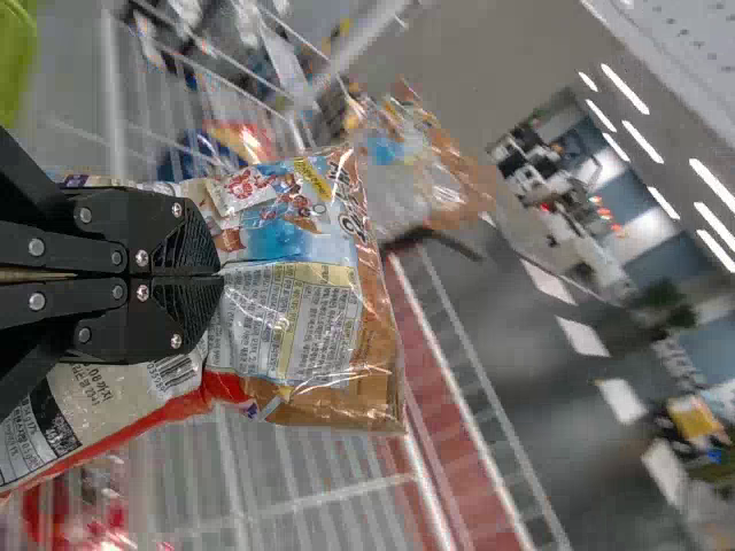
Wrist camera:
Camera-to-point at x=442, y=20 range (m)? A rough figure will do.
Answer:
1.9
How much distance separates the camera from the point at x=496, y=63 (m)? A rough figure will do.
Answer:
2.0
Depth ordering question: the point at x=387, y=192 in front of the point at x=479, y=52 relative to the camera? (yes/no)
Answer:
Yes.
